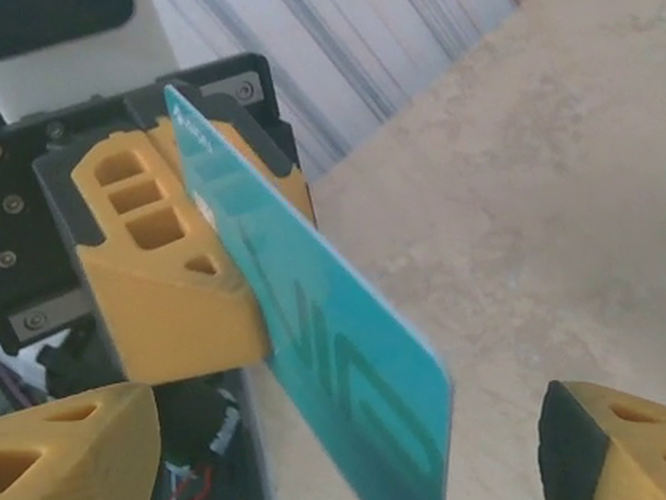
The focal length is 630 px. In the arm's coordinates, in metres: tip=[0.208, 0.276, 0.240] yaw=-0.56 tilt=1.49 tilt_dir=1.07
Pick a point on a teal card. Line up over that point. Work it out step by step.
Teal card: at (368, 384)
Spot straight below the gripper: (352, 411)
Offset right in the picture ≈ 0.008 m
Offset up in the picture ≈ -0.006 m (as if seen from straight overhead; perspective puts the point's pixel above the landing spot)
Picture right, in the arm's axes = (cos(yaw), sin(yaw)) = (cos(-0.56), sin(-0.56)) = (0.847, -0.531)
Picture up, in the arm's axes = (-sin(yaw), cos(yaw)) = (0.531, 0.847)
Move = offset right × picture right + offset up × picture up = 0.008 × (0.847, -0.531) + (-0.006) × (0.531, 0.847) = (0.004, -0.009) m
Goal = tip + move = (0.208, 0.276) + (0.004, -0.009) = (0.212, 0.267) m
Length of the move = √(0.004² + (-0.009)²) = 0.010 m
Lined up before the move (within 0.02 m)? 0.010 < 0.02, so yes
